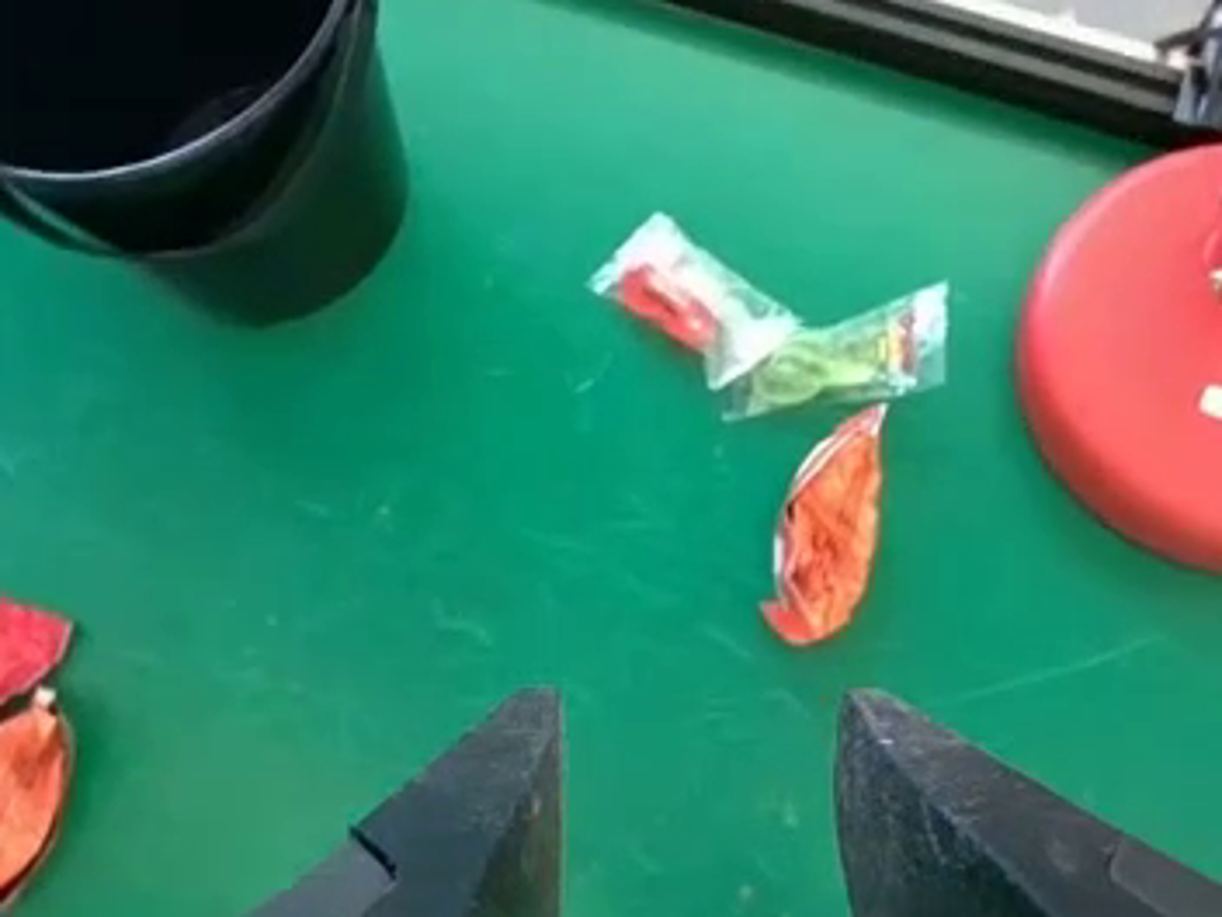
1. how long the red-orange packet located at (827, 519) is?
Around 0.072 meters.
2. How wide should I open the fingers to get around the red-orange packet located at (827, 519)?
Around 0.029 meters.
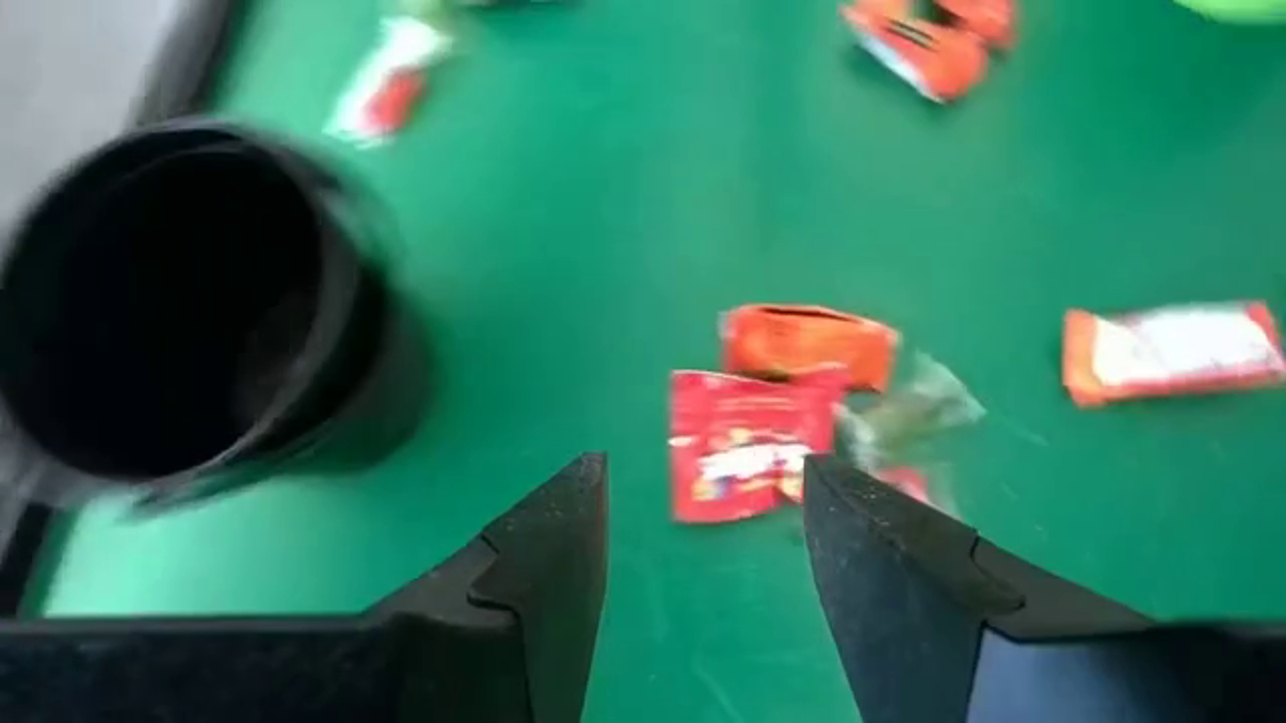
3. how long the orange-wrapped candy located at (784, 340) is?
Around 0.079 meters.
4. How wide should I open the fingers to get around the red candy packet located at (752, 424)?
Around 0.071 meters.
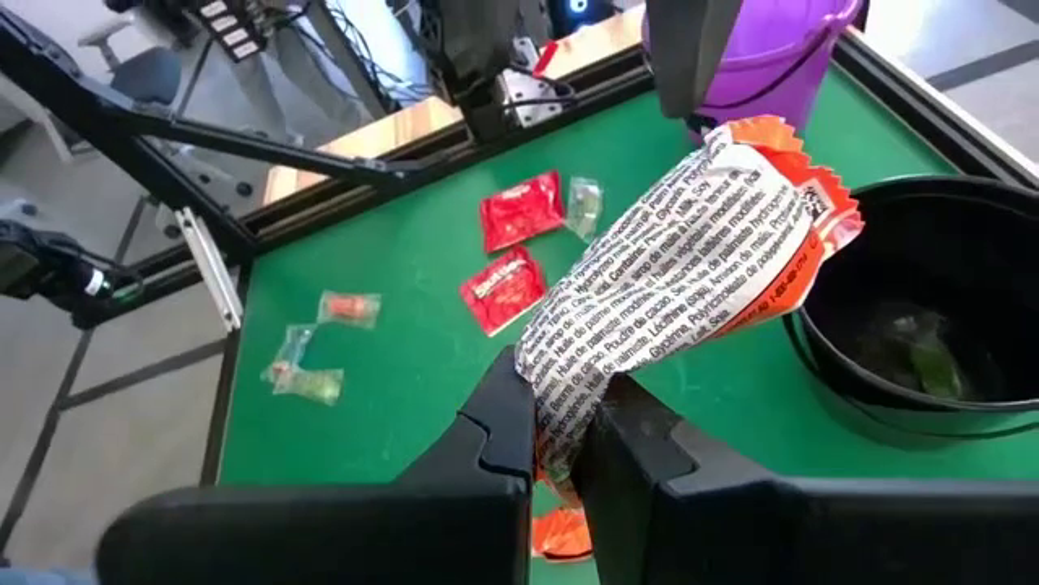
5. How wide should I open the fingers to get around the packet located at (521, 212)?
Around 0.090 meters.
